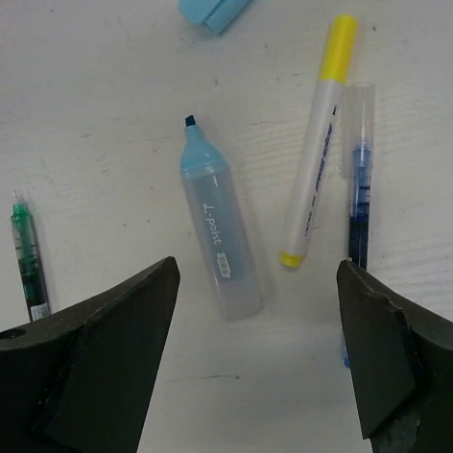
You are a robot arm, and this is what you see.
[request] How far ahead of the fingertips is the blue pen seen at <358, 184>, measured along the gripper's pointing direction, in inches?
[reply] ~2.1 inches
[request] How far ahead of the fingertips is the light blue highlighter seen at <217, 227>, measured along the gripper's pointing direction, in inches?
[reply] ~1.5 inches
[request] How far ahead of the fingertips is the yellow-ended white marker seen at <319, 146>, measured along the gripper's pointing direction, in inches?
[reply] ~2.7 inches
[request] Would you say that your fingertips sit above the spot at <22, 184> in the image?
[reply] no
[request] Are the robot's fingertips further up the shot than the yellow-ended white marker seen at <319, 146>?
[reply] no
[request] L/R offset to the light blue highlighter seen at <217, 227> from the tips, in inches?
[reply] 0.8 inches to the left
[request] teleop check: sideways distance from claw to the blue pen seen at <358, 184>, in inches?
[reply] 1.9 inches to the right
